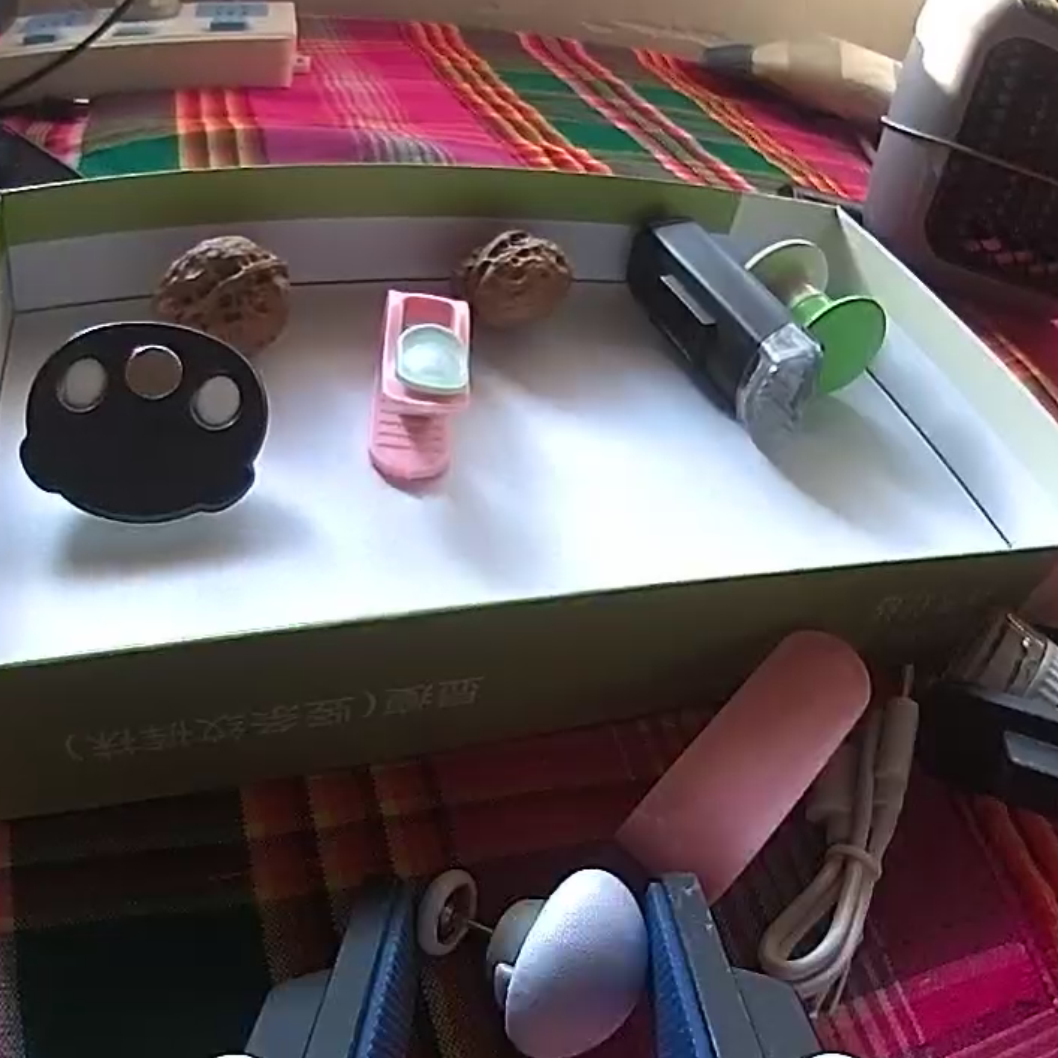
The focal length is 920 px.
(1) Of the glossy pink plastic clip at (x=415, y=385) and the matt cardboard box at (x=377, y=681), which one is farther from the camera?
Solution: The glossy pink plastic clip
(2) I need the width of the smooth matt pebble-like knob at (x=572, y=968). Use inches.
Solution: 0.8 inches
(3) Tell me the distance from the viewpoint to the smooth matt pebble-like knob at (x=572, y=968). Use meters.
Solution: 0.107 meters
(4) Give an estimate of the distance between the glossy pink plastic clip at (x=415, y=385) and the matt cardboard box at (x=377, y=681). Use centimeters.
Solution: 7.0 centimeters
